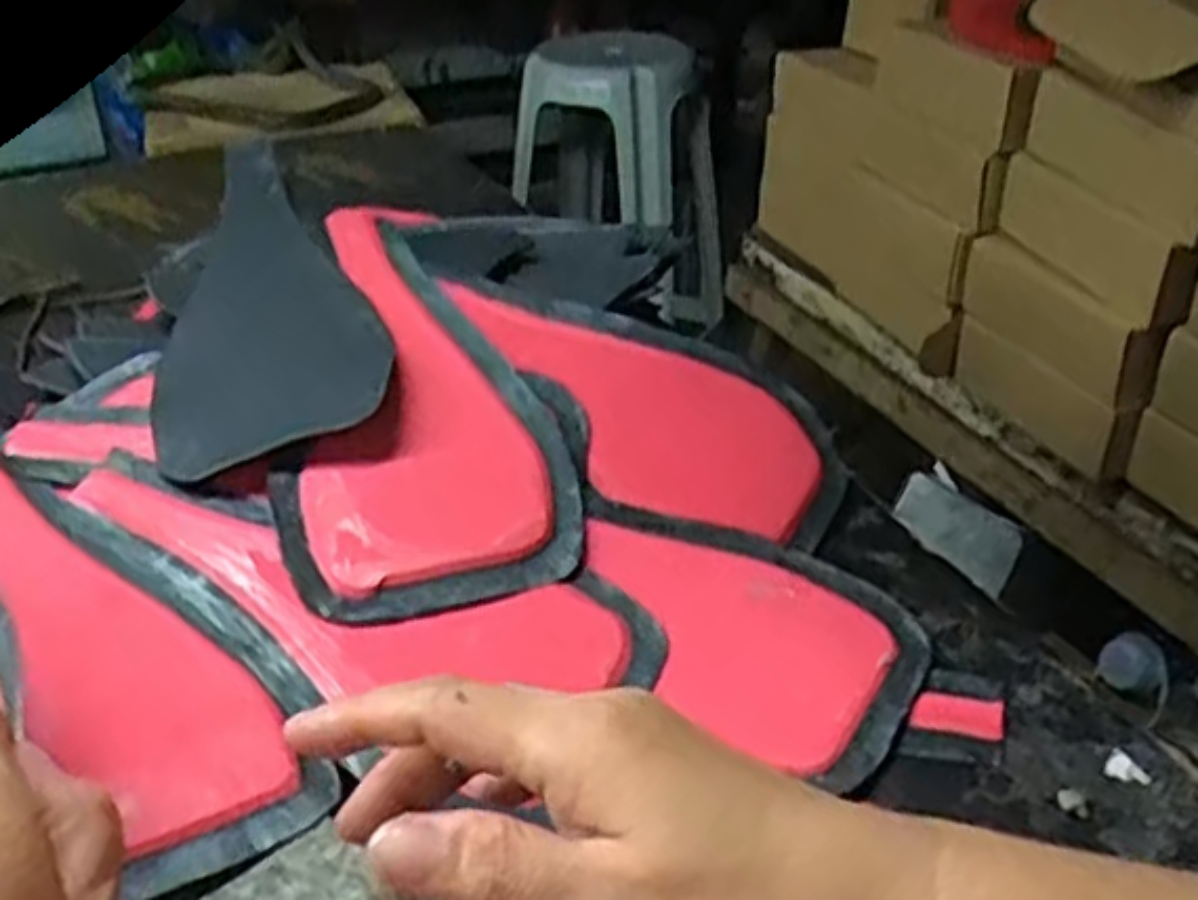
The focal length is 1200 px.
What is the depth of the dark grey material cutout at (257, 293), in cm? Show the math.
Opposite edges: (270, 145), (164, 476)
Real size ≈ 15.2 cm
Size in the image = √((270 − 164)² + (476 − 145)²) = 348 px
Distance = focal length × real size / size in the image = 1200 × 15.2 / 348 = 52.4 cm
